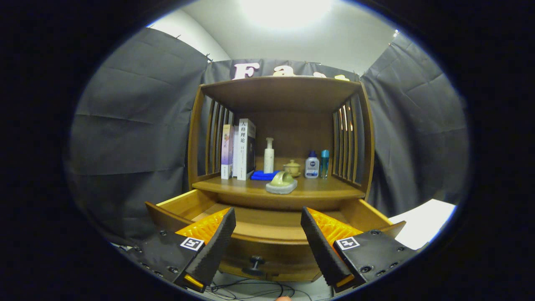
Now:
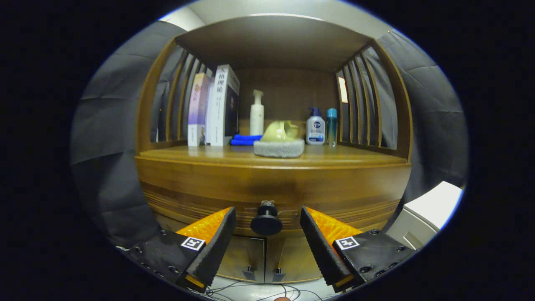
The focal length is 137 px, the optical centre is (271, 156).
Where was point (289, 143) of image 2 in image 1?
[284, 187]
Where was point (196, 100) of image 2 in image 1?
[226, 147]
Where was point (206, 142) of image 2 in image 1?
[233, 175]
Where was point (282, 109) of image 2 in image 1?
[289, 147]
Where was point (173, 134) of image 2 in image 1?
[210, 169]
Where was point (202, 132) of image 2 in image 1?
[230, 169]
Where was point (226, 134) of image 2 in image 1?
[248, 172]
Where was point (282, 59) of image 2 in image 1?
[288, 106]
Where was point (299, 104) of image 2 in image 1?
[302, 144]
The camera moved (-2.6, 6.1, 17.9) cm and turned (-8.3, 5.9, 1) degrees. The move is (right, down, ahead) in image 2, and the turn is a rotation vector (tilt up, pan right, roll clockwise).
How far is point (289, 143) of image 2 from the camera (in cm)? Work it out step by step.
In image 1: (284, 187)
Lens distortion: too large to triangulate
Depth ≈ 18.9 cm
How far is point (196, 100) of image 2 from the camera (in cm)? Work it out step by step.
In image 1: (226, 147)
Lens distortion: too large to triangulate
Depth ≈ 29.5 cm
